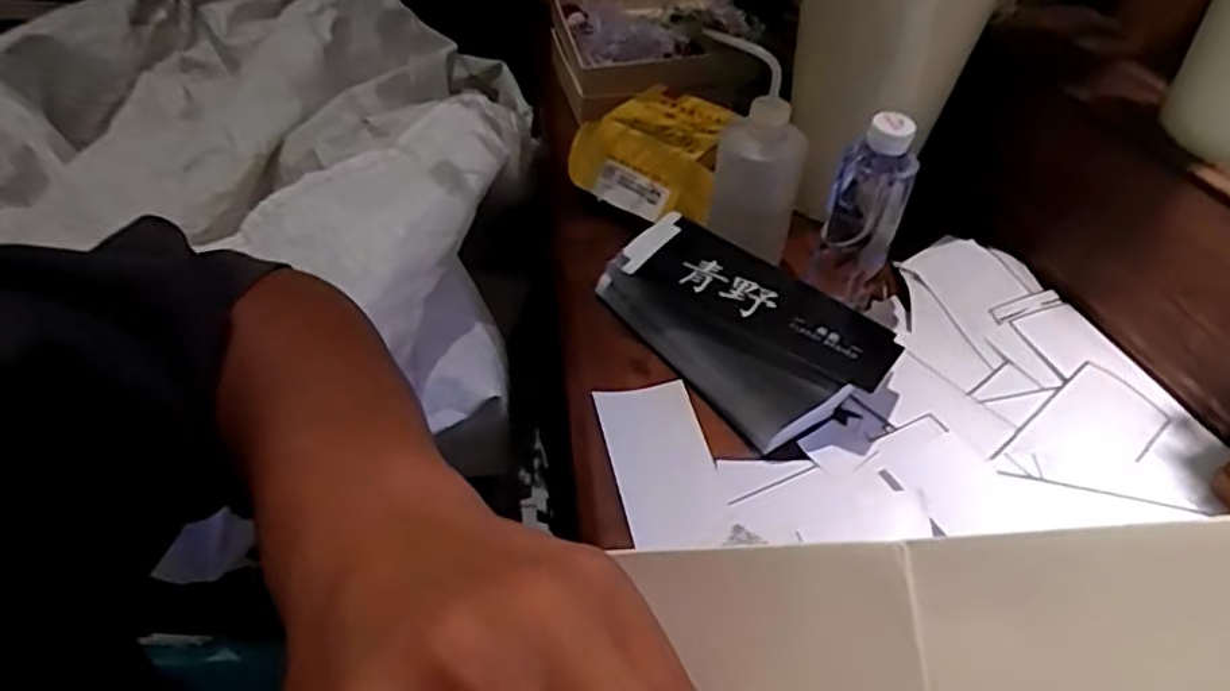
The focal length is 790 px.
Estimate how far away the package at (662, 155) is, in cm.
76.8
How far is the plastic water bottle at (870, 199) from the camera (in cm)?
63.7
